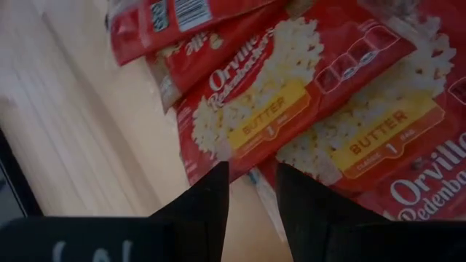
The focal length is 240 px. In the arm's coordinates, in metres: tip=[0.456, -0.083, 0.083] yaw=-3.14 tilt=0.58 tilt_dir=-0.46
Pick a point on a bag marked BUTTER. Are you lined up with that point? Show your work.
Bag marked BUTTER: pixel (269, 119)
Going straight down, the gripper lands at: (297, 151)
Offset right in the image: about -0.012 m
Offset up in the image: about 0.023 m
Image right, in the arm's axes = (cos(yaw), sin(yaw)) = (cos(-3.14), sin(-3.14)) = (-1.000, -0.002)
Image up, in the arm's axes = (-sin(yaw), cos(yaw)) = (0.002, -1.000)
Move = offset right * image right + offset up * image up = -0.012 * (-1.000, -0.002) + 0.023 * (0.002, -1.000) = (0.012, -0.023) m
New position = tip + move = (0.456, -0.083) + (0.012, -0.023) = (0.468, -0.106) m
Distance to move = sqrt(0.012^2 + (-0.023)^2) = 0.026 m
Lined up (within 0.02 m)? 0.026 >= 0.02, so no
